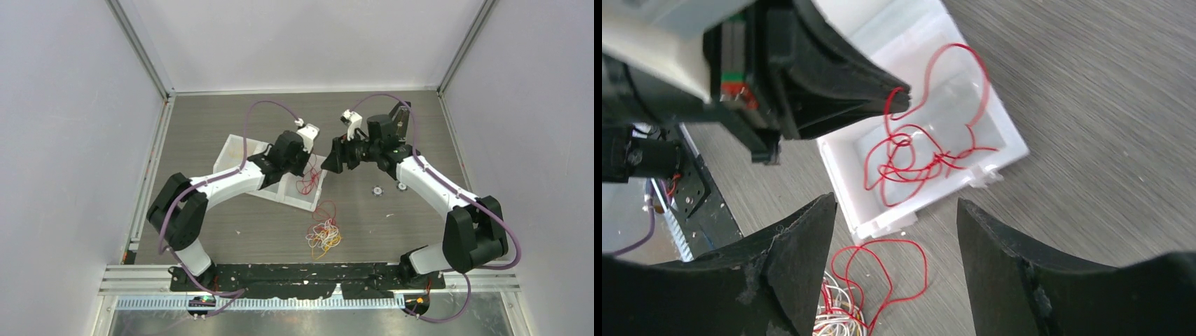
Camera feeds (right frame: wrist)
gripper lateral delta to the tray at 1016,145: Right 0.08 m.
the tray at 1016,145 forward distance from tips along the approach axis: 0.05 m.
